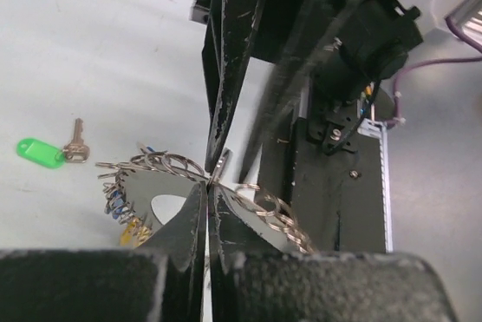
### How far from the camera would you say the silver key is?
34.7 cm

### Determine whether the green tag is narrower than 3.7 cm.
Yep

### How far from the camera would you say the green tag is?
33.8 cm

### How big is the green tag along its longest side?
5.0 cm

